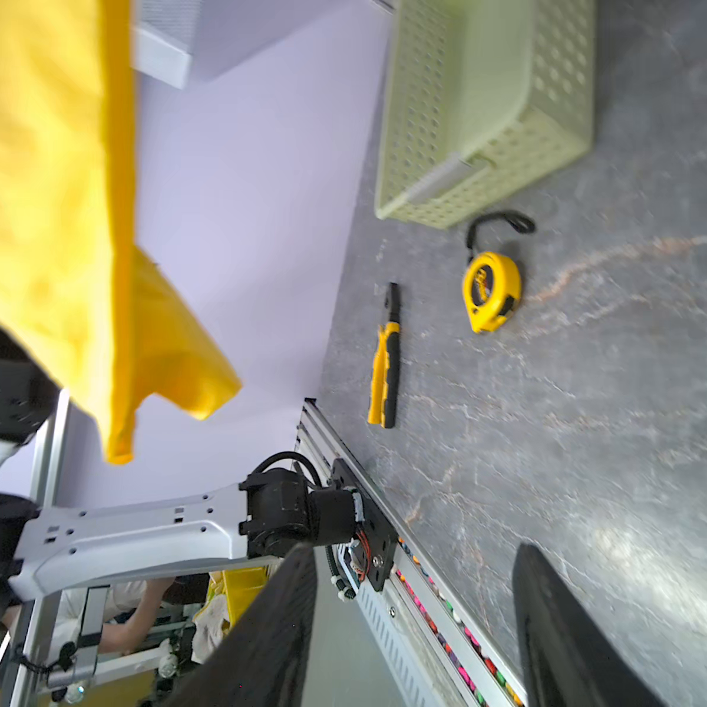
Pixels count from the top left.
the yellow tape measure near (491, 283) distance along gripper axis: 10 inches.
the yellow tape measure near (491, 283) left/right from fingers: Right 3 inches.
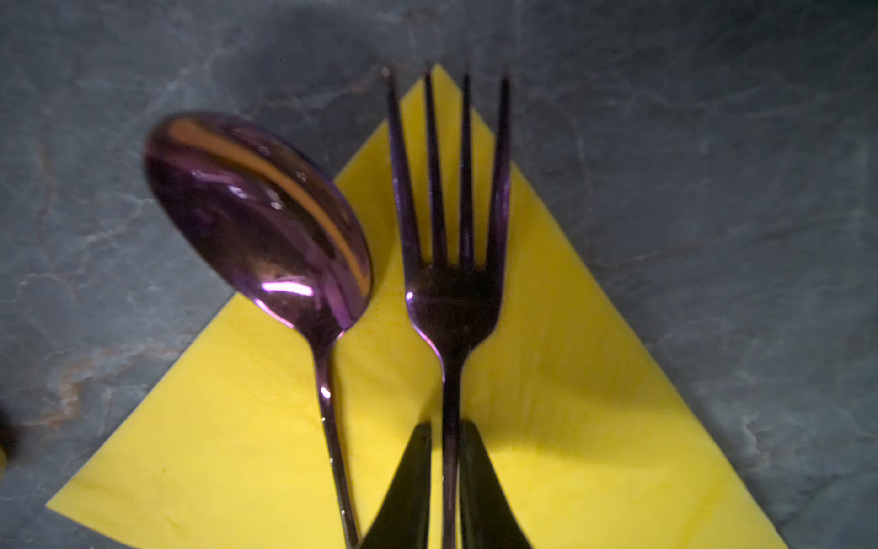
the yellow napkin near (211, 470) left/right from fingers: Left 3 inches.
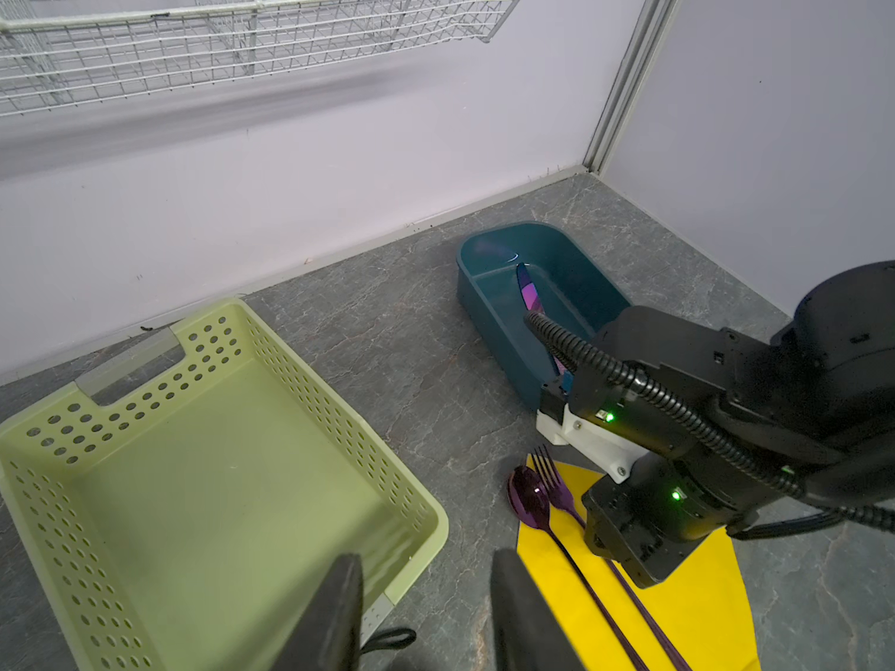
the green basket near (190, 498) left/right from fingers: Left 8 inches.
